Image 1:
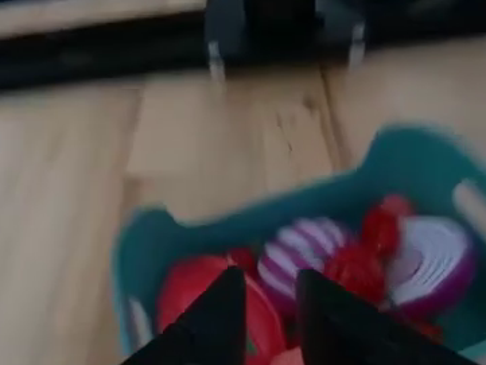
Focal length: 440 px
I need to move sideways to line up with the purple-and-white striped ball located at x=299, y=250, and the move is 1.8 cm right.
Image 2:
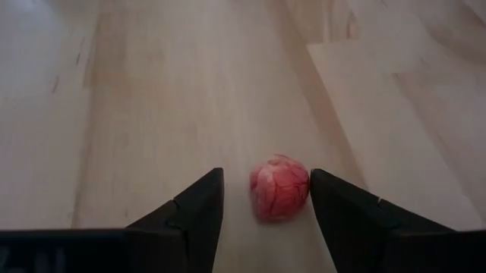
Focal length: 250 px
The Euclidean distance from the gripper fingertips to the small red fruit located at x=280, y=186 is 1.0 cm.
